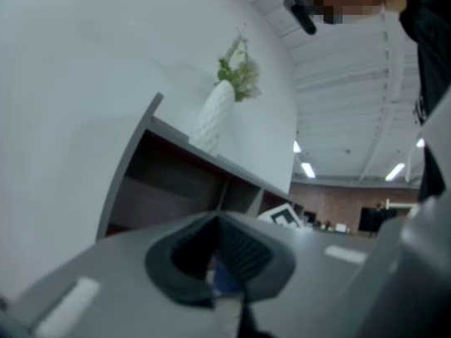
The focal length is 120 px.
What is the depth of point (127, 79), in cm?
24.0
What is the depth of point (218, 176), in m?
0.390
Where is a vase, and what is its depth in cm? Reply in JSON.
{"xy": [213, 118], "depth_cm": 24.0}
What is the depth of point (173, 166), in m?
0.306
